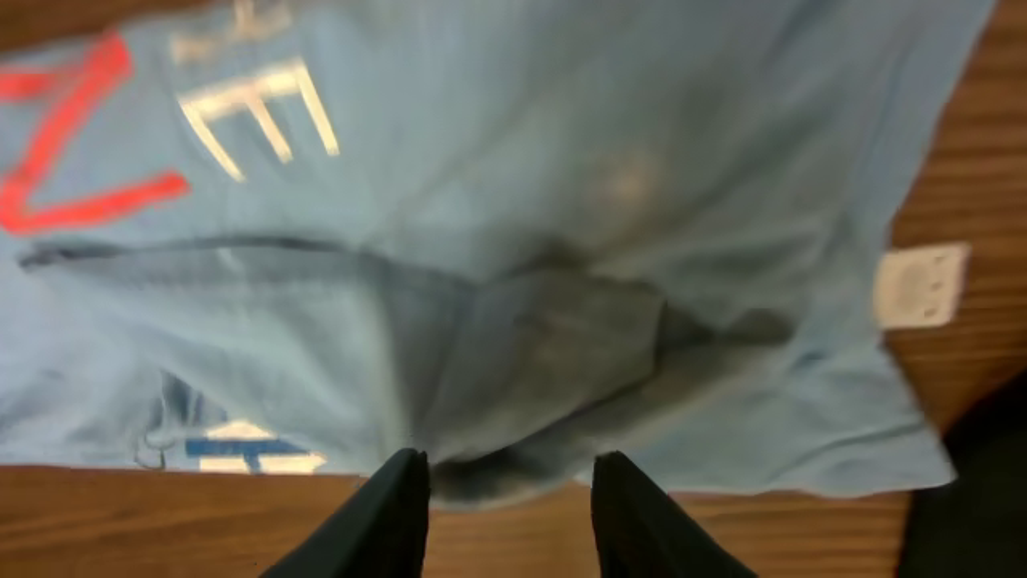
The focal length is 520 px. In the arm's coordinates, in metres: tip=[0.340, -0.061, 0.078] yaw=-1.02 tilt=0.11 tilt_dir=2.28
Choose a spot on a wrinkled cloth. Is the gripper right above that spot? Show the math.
Wrinkled cloth: pixel (533, 286)
Going straight down, the gripper lands at: (533, 311)
Gap right in the picture ≈ -0.001 m
Gap up in the picture ≈ 0.006 m
Picture right, in the arm's axes = (cos(yaw), sin(yaw)) = (cos(-1.02), sin(-1.02)) = (0.523, -0.852)
Picture up, in the arm's axes = (-sin(yaw), cos(yaw)) = (0.852, 0.523)
Move = gap right × picture right + gap up × picture up = -0.001 × (0.523, -0.852) + 0.006 × (0.852, 0.523) = (0.005, 0.004) m
New position = tip + move = (0.340, -0.061) + (0.005, 0.004) = (0.345, -0.057) m
Length of the move = √(0.005² + 0.004²) = 0.006 m
Lined up (within 0.02 m)? 0.006 < 0.02, so yes
